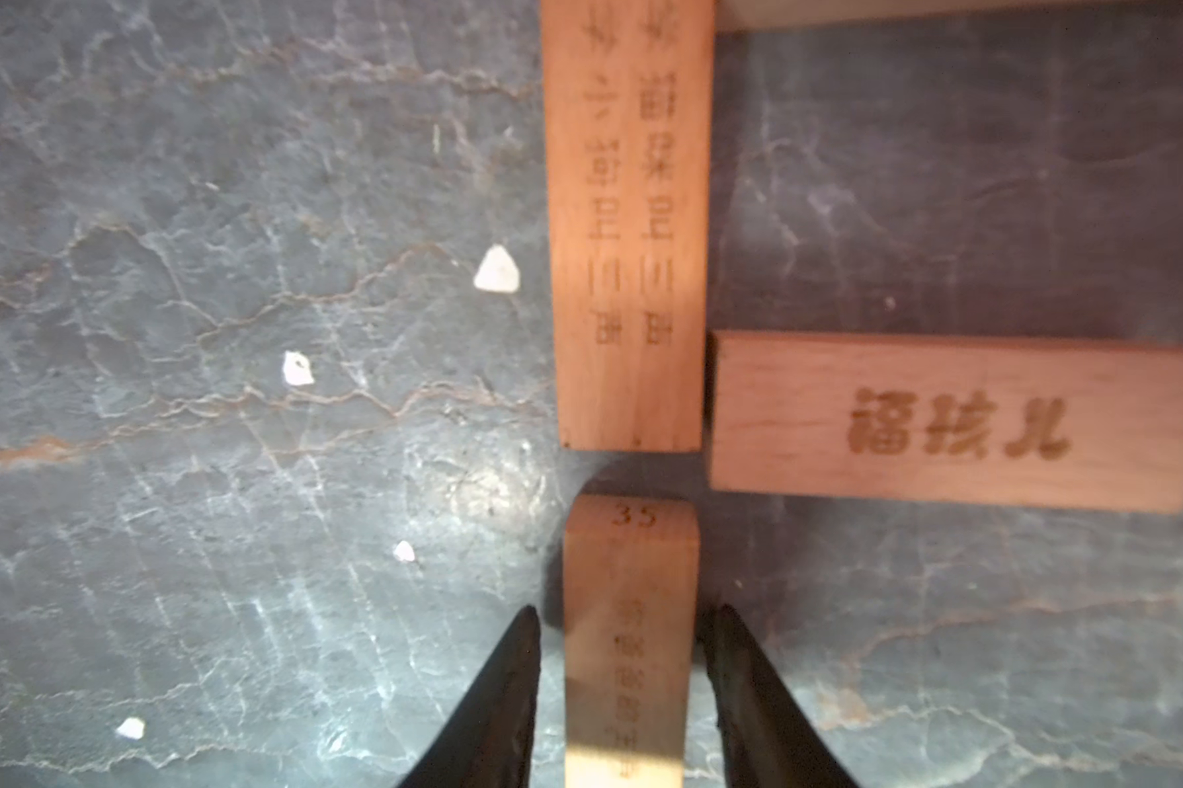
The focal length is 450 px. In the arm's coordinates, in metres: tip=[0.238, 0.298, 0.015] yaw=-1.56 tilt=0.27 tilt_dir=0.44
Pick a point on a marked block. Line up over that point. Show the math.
Marked block: at (630, 547)
Going straight down, the gripper lands at: (624, 638)
Offset right in the picture ≈ 0.002 m
Offset up in the picture ≈ 0.026 m
Picture right, in the arm's axes = (cos(yaw), sin(yaw)) = (cos(-1.56), sin(-1.56)) = (0.011, -1.000)
Picture up, in the arm's axes = (-sin(yaw), cos(yaw)) = (1.000, 0.011)
Move = offset right · picture right + offset up · picture up = 0.002 · (0.011, -1.000) + 0.026 · (1.000, 0.011) = (0.026, -0.002) m
Target = tip + move = (0.238, 0.298) + (0.026, -0.002) = (0.264, 0.296) m
Length of the move = √(0.026² + (-0.002)²) = 0.026 m
Lined up already (within 0.02 m)? 0.026 ≥ 0.02, so no
